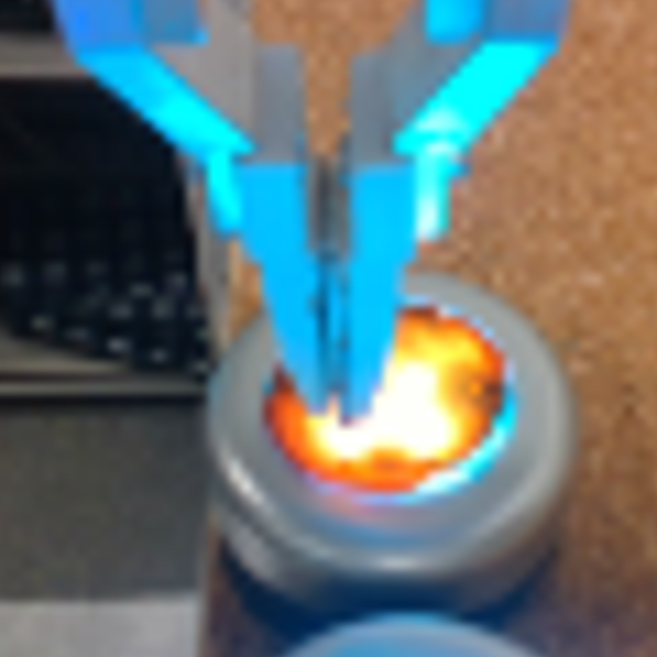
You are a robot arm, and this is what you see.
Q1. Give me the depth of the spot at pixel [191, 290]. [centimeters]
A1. 178 cm

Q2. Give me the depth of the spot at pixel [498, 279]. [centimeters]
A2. 27 cm

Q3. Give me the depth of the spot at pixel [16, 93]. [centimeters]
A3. 156 cm

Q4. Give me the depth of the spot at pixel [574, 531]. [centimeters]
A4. 23 cm

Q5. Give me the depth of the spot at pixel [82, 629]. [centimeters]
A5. 68 cm

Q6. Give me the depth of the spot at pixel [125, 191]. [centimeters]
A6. 192 cm

